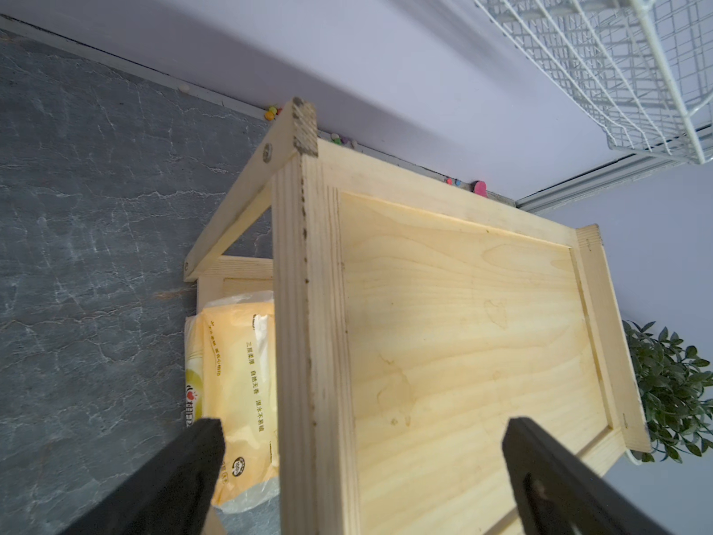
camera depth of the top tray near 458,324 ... 15.9cm.
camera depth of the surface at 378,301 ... 12.6cm.
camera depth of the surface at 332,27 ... 29.0cm.
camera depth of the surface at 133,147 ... 26.7cm.
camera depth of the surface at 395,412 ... 11.9cm.
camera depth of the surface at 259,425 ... 23.1cm.
